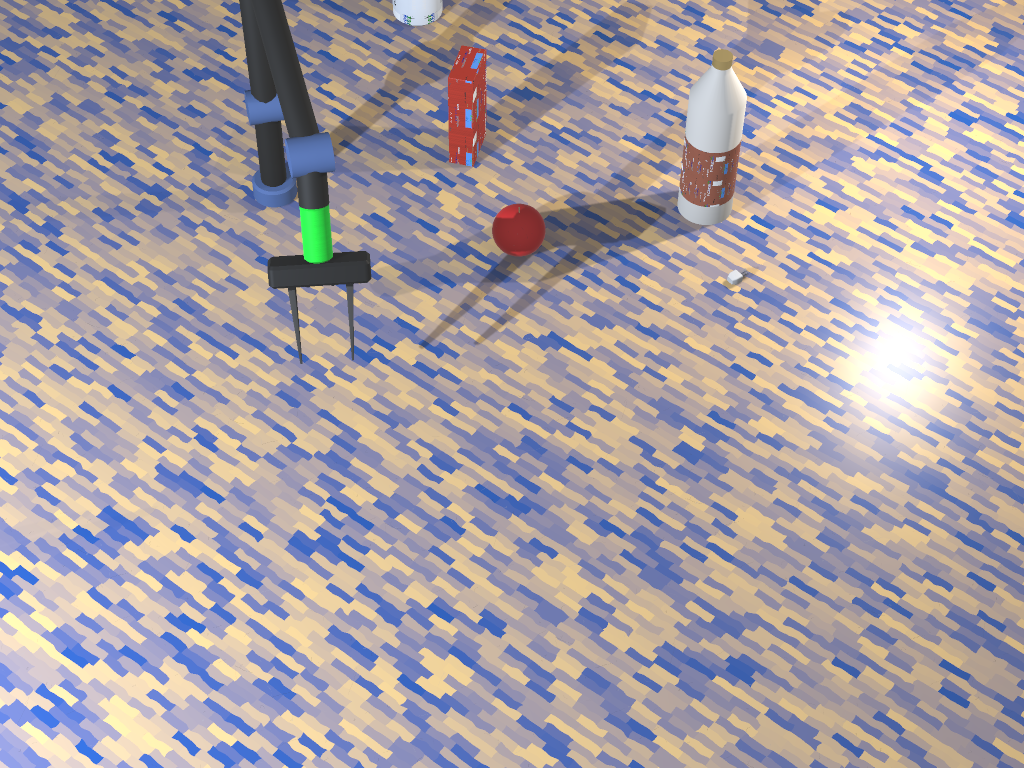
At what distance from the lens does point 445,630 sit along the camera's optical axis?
2615mm

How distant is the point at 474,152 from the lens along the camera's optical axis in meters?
3.19

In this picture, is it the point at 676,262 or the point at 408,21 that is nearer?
the point at 676,262

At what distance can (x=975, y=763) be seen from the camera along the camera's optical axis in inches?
98.21

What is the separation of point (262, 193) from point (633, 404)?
2.319ft

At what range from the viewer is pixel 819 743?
2510mm

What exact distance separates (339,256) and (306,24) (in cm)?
88.4

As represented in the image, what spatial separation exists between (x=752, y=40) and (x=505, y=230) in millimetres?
695

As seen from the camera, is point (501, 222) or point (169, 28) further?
point (169, 28)

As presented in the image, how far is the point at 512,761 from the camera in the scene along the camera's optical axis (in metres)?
2.49

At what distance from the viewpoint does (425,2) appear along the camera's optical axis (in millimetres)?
3396

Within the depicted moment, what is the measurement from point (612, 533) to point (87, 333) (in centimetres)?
86.4

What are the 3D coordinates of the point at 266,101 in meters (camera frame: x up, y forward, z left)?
(0.432, 2.987, 0.375)

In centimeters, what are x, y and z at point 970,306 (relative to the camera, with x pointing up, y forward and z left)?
(12.0, 301.6, -70.8)

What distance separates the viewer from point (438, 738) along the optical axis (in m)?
2.51

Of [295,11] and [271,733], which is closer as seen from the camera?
[271,733]

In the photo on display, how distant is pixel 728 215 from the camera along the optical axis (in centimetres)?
313.5
